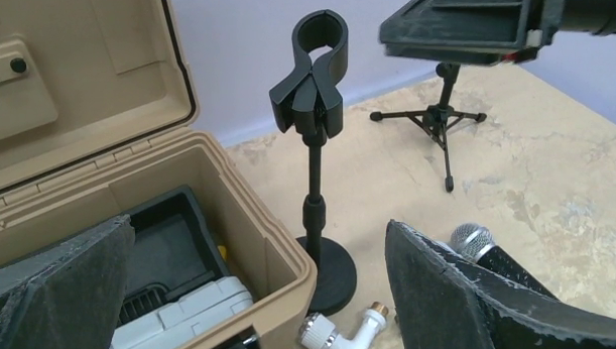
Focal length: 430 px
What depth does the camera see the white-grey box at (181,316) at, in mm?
about 359 millimeters
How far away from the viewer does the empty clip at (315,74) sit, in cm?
about 31.5 centimeters
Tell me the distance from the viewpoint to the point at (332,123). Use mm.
about 319 millimeters
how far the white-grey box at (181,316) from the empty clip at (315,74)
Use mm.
about 225 millimeters
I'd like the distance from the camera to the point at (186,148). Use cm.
about 47.4 centimeters
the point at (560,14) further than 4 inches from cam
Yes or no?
yes
